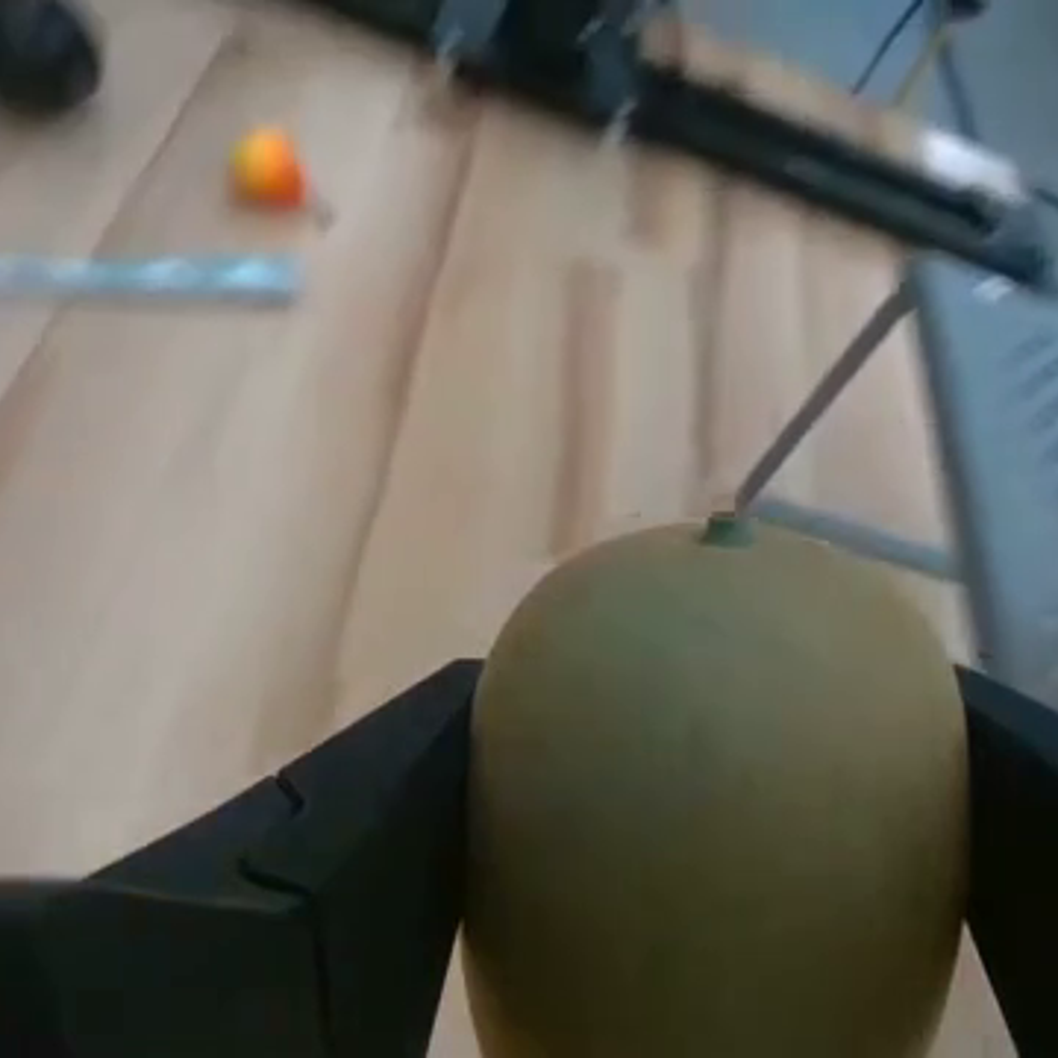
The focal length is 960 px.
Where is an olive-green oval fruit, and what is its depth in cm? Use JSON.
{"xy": [715, 886], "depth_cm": 7.8}
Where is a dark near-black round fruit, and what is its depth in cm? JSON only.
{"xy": [30, 74], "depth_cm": 40.4}
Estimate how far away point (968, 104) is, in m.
3.075
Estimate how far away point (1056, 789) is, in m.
0.077
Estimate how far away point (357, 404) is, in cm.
40.5
